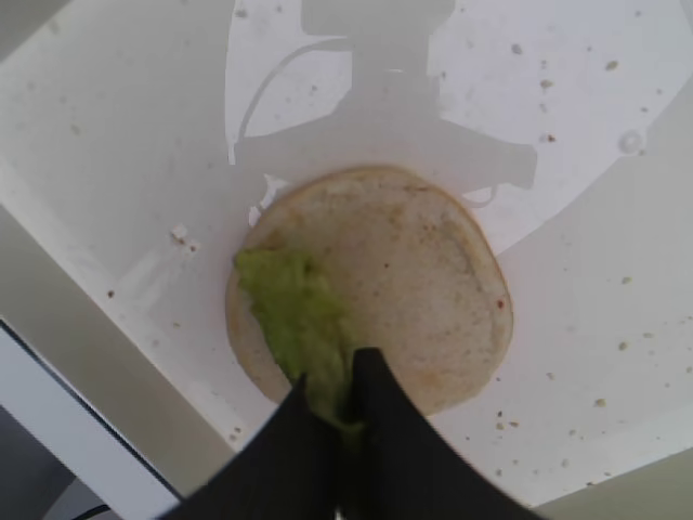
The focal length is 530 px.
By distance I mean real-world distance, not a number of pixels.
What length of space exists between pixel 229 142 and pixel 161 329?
2.93 inches

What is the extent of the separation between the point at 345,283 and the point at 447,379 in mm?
48

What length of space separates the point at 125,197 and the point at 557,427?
6.70 inches

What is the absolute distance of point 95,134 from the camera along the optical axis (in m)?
0.16

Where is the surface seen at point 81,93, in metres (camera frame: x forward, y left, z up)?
(0.156, 0.078, 0.044)

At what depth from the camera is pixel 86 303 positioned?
0.18m

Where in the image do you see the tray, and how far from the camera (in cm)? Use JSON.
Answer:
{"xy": [606, 359], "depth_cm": 18.1}

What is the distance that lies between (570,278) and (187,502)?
14.0 centimetres

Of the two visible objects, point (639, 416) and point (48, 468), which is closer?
point (639, 416)

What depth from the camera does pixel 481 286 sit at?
0.16 meters

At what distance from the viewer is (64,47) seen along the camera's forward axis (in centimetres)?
15.1

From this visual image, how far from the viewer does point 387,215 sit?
0.15 m

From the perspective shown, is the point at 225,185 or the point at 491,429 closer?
the point at 225,185

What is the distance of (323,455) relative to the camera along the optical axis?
8.0 cm

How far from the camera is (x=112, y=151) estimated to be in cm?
16.2

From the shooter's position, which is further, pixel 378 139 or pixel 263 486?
pixel 378 139

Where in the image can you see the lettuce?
(298, 330)

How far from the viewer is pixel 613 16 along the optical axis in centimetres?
13.9

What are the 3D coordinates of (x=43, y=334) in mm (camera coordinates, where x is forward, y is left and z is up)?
(169, 97, -29)
